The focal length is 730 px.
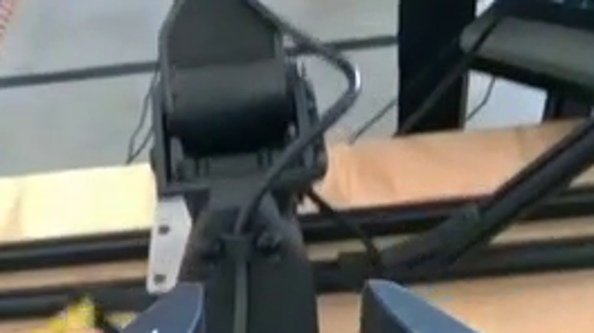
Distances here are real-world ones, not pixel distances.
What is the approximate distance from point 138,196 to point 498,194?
30.7 centimetres

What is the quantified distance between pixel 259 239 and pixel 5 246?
370 mm

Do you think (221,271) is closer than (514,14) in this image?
Yes

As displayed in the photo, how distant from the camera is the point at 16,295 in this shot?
558 millimetres

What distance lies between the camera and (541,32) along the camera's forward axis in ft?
2.297

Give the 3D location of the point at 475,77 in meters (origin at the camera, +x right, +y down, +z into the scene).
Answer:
(0.179, -0.089, 0.769)

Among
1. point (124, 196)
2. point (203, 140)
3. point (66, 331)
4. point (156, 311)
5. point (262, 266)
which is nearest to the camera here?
point (156, 311)

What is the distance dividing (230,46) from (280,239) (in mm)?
105

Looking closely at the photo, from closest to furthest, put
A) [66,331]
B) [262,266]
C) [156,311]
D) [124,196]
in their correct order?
[156,311] < [262,266] < [66,331] < [124,196]

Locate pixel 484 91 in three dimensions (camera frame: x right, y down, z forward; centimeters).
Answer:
(19.6, -7.9, 80.1)

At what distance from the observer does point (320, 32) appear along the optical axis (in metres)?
2.441

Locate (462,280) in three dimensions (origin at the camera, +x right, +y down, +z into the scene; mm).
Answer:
(124, 87, 570)

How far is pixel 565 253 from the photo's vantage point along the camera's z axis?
56.9 cm

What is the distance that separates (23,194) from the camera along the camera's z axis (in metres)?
0.661

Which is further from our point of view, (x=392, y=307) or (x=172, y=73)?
(x=172, y=73)

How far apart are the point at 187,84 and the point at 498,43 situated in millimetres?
427

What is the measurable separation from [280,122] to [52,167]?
184.7cm

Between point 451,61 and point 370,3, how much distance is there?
6.165ft

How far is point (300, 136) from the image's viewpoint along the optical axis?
13.87 inches

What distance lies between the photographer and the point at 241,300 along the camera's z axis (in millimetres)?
300

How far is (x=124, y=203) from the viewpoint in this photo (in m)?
0.645

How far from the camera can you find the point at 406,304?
0.098 meters

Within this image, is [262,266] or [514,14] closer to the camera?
[262,266]
